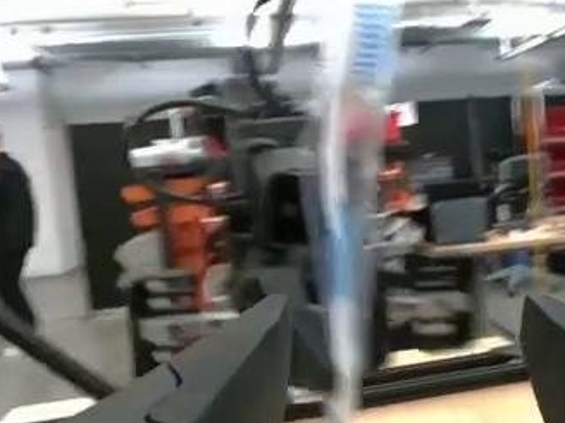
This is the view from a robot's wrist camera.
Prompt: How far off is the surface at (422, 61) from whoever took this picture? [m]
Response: 5.298 m.

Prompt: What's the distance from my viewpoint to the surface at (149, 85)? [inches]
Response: 210.4 in.

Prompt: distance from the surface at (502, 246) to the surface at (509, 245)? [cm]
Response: 3.3 cm.

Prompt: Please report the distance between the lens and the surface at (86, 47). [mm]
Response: 5328 mm.

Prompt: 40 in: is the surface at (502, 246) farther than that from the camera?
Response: Yes.

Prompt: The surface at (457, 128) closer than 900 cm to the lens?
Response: Yes.

